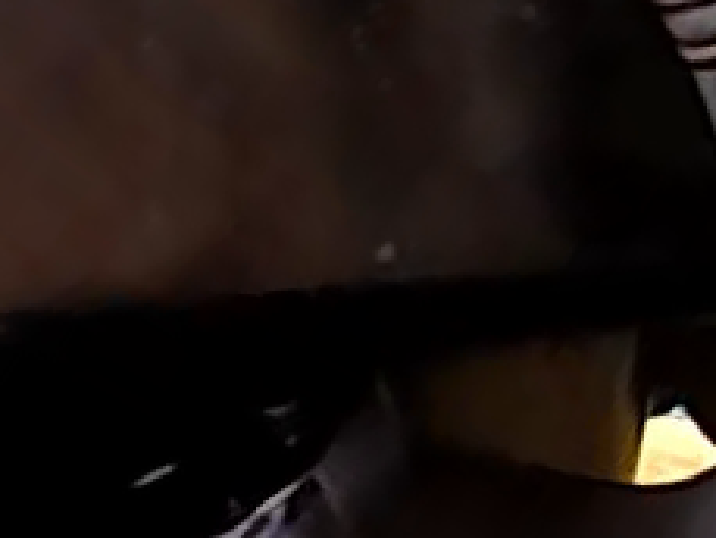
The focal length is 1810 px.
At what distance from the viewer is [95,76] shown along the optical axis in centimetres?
17.7

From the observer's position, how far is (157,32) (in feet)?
0.606

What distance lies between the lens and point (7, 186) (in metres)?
0.169

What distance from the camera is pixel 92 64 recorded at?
0.177 metres

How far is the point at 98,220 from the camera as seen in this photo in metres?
0.180

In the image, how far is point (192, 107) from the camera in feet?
0.629

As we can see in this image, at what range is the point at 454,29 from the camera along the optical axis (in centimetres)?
21.8

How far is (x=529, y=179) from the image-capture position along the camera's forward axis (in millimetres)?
247
